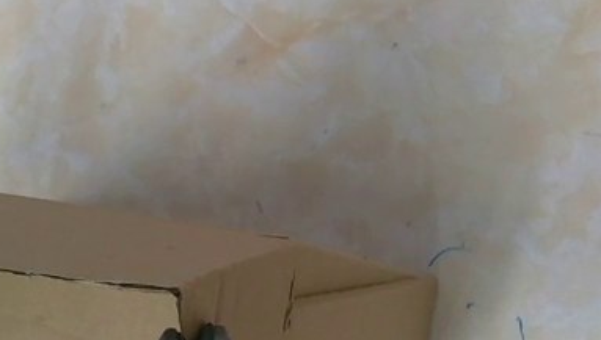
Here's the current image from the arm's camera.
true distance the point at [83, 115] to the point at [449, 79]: 23.1 centimeters
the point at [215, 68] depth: 40.1 centimeters
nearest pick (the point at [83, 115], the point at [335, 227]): the point at [335, 227]
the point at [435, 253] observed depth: 34.6 centimeters
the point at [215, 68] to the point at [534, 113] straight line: 17.4 centimeters
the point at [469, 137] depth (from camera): 34.4 centimeters
